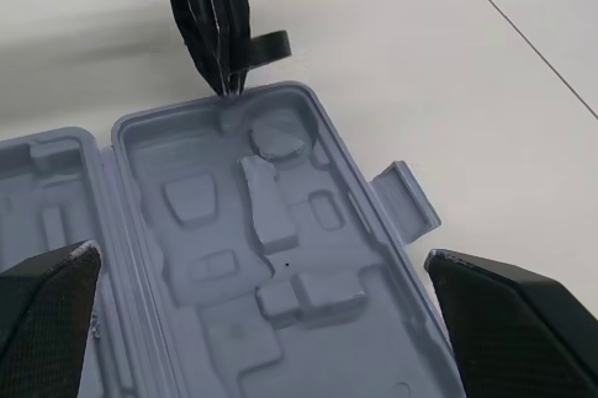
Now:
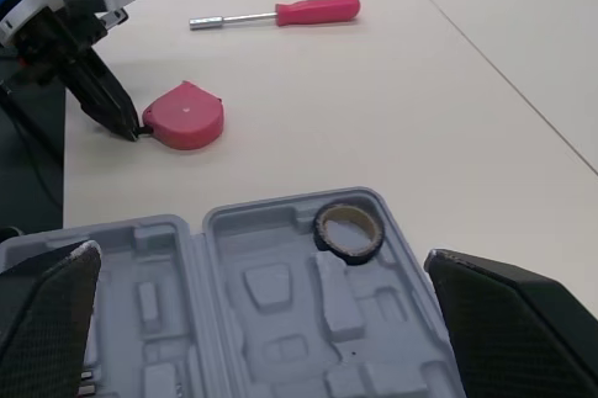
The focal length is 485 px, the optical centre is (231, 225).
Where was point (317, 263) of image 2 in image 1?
[244, 169]
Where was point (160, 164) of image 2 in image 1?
[62, 70]
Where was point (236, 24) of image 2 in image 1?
out of view
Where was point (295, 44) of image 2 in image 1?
out of view
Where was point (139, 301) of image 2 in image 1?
[44, 229]
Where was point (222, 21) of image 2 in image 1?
out of view
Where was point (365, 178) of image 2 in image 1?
[296, 71]
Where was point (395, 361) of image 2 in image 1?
[331, 269]
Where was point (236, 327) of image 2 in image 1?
[156, 248]
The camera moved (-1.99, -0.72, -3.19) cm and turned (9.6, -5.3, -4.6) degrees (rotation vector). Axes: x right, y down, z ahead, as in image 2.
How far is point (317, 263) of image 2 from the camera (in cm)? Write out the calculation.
Same point in image 1: (244, 169)
Lens distortion: small
Corrected for the turn = (244, 169) rotated by (-9.6, 5.3, 4.6) degrees = (290, 253)
Shift in x = 290 - 317 = -27 px
Pixels from centre = 290 - 231 = 59 px
Depth = (focal length * move right - pixels from centre * move ahead) / shift = (485 * (-1.99) - 59 * (-3.19)) / (-27) = (-965.15 - (-188.21)) / (-27) = -776.94 / (-27) = 28.8 cm
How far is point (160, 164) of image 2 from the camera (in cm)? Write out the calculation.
Same point in image 1: (62, 70)
Lens distortion: small
Corrected for the turn = (62, 70) rotated by (-9.6, 5.3, 4.6) degrees = (125, 148)
Shift in x = 125 - 160 = -35 px
Pixels from centre = 125 - 231 = -106 px
Depth = (focal length * move right - pixels from centre * move ahead) / shift = (485 * (-1.99) - (-106) * (-3.19)) / (-35) = (-965.15 - 338.14) / (-35) = -1303.29 / (-35) = 37.2 cm
